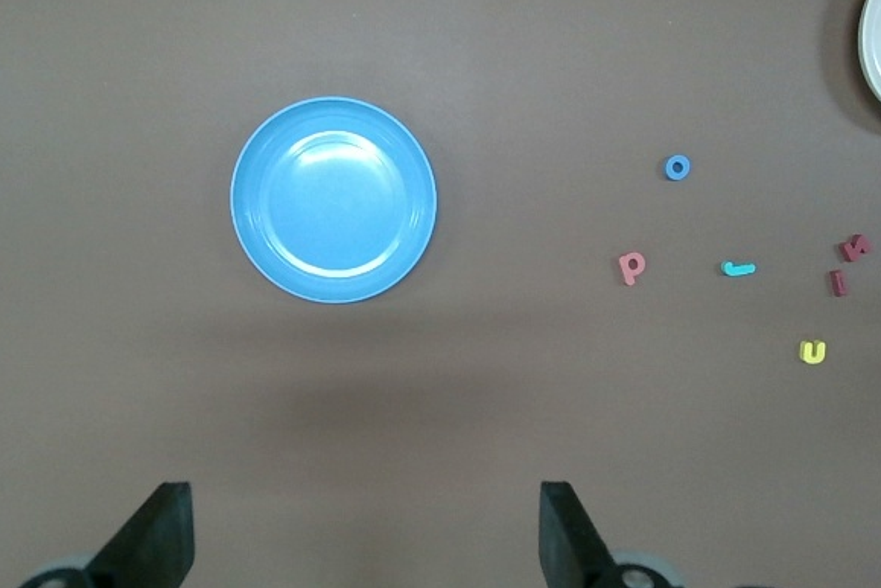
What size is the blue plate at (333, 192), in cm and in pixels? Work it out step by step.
Actual size: about 19.7 cm
Edges: (333, 98), (333, 302)
Size in pixels = 302 - 98 = 204 px
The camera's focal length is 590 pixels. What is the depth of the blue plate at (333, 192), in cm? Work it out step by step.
Distance from the camera = focal length * actual size / size in pixels = 590 * 19.7 / 204 = 57.0 cm
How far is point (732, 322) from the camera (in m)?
0.62
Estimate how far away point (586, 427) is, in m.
0.64
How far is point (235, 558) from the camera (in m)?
0.64
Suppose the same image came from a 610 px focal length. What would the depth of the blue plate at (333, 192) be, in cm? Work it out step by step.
Distance from the camera = focal length * actual size / size in pixels = 610 * 19.7 / 204 = 58.9 cm
